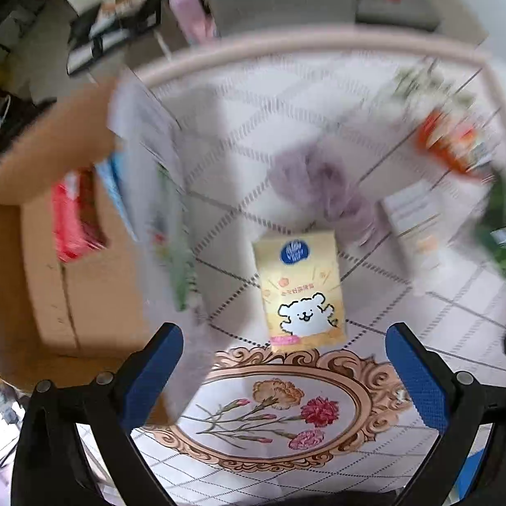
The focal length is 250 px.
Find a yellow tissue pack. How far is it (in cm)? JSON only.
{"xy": [298, 269], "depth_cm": 18.4}
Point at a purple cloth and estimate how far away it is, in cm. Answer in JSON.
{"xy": [312, 179], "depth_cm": 20.9}
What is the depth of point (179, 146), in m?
0.218
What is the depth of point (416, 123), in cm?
21.1
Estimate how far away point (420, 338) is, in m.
0.224
